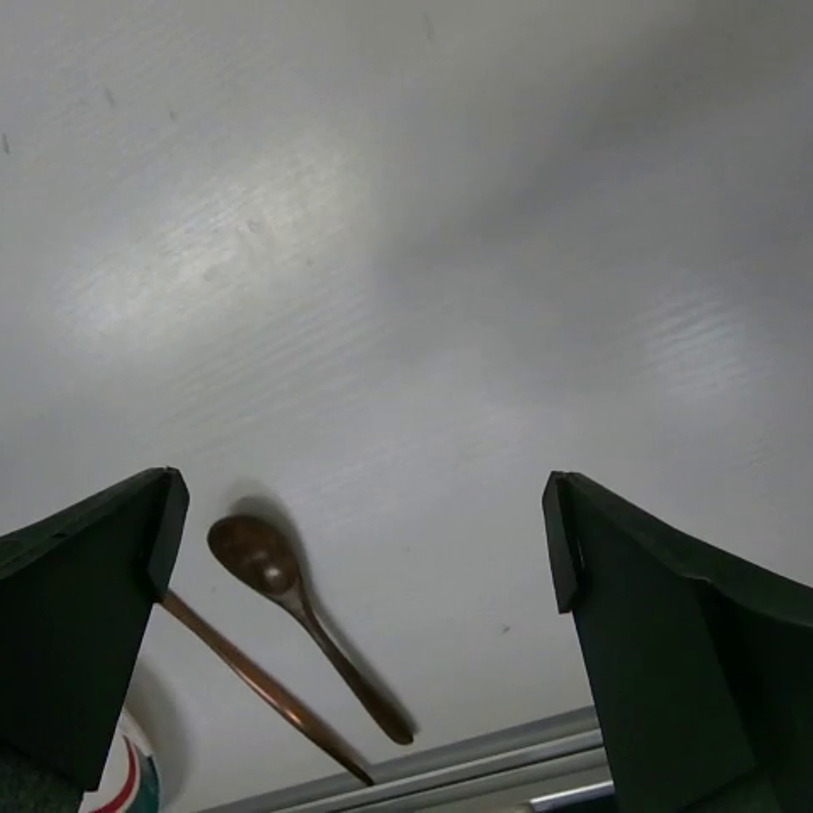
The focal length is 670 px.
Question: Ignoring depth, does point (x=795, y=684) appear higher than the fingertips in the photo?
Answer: No.

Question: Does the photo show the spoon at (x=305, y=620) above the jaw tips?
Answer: No.

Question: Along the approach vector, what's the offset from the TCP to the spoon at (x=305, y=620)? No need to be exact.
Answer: 4 centimeters.

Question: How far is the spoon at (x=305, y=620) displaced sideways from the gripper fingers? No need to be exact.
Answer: Left: 3 centimeters.

